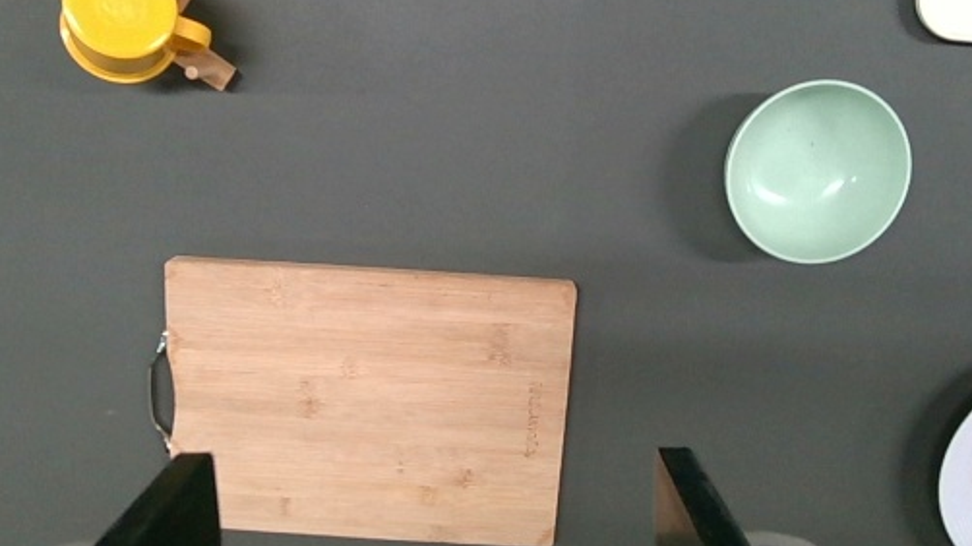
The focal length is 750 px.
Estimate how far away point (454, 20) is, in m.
0.57
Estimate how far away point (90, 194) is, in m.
0.60
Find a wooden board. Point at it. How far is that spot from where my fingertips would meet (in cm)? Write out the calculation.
Where the fingertips would meet: at (438, 499), depth ≈ 16.4 cm
Wooden board: at (366, 401), depth ≈ 62.2 cm
Forward = object depth - fingertip depth = 62.2 - 16.4 = 45.8 cm
Right of the fingertips ≈ -8.8 cm
Down from the fingertips ≈ 9.2 cm
Total distance = √(forward² + right² + down²) = √(45.8² + (-8.8)² + 9.2²) = 47.5 cm
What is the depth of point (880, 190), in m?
0.56
